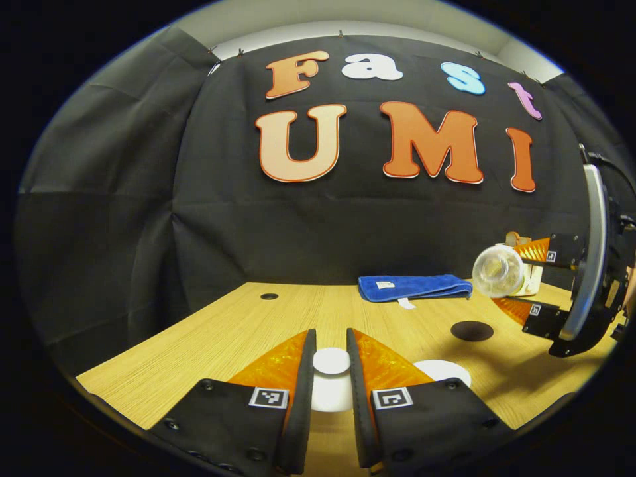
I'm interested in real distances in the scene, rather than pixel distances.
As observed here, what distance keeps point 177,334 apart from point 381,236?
2.068ft

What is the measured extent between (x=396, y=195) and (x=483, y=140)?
42.3 cm

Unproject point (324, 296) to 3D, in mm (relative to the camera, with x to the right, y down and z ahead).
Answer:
(20, 198, 615)

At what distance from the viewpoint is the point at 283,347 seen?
0.113m

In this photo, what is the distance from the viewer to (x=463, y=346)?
26.9 centimetres

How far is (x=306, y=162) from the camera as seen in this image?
25.01 inches

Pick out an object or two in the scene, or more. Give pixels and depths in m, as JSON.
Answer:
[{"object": "wooden bench", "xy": [222, 331], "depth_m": 0.370}, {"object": "blue folded cloth", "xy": [415, 288], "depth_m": 0.559}, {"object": "teacup lid", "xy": [330, 362], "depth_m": 0.099}, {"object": "dark round coaster", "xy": [472, 330], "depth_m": 0.315}]

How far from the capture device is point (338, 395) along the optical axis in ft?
0.245

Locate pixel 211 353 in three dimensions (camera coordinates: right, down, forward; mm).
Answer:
(-189, 223, 281)

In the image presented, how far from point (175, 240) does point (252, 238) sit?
294 millimetres

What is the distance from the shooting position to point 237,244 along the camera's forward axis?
27.76 inches

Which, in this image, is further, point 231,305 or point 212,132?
point 212,132

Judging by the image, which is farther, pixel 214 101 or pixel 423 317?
pixel 214 101

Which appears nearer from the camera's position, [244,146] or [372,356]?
[372,356]

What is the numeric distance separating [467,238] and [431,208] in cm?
17.4

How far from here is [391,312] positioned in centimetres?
47.9

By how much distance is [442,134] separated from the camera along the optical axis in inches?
20.62

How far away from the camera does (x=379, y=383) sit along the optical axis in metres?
0.072
